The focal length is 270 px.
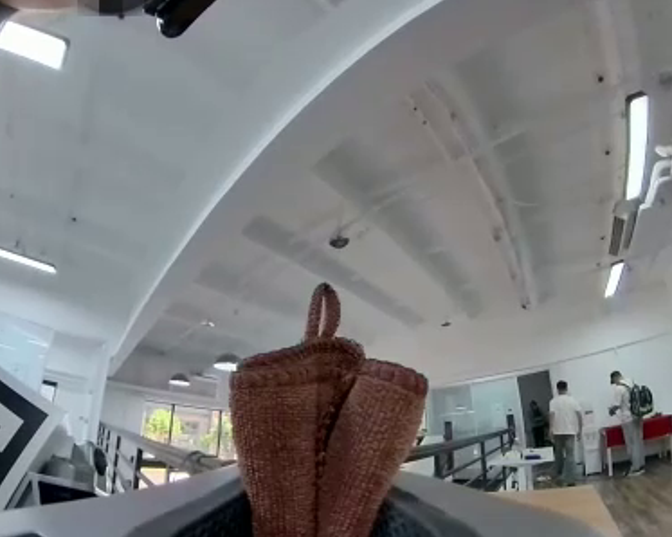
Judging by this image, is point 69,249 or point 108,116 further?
point 69,249

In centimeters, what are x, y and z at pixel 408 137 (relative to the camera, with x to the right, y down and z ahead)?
(75.2, -137.5, 280.3)

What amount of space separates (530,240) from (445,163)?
226.0cm

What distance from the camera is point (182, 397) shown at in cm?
716.4

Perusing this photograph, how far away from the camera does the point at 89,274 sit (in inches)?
167.09

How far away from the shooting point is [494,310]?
6349 mm

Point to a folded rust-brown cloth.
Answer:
[317, 478]

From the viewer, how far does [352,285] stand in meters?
5.498

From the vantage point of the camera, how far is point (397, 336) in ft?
26.907

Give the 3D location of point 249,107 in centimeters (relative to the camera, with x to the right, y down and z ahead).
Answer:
(-78.3, -157.7, 244.9)

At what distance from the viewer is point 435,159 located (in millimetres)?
3015

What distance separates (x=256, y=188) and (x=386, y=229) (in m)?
2.899

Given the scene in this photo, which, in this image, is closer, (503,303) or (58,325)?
(58,325)

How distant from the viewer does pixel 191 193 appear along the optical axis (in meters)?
3.259

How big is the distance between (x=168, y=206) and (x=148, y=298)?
1.619 meters

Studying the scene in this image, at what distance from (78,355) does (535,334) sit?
11.995 metres

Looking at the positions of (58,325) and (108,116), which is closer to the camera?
(108,116)

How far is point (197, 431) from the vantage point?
23.442 feet
